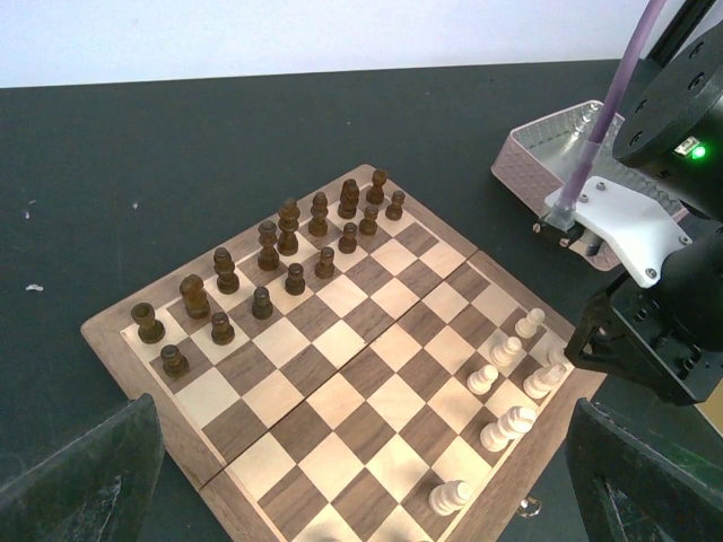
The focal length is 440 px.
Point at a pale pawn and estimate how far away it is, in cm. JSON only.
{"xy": [515, 422], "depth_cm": 26.3}
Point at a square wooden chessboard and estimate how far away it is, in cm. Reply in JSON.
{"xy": [318, 428], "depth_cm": 28.7}
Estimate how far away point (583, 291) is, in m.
0.423
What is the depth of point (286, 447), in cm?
27.7
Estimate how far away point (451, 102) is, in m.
0.582
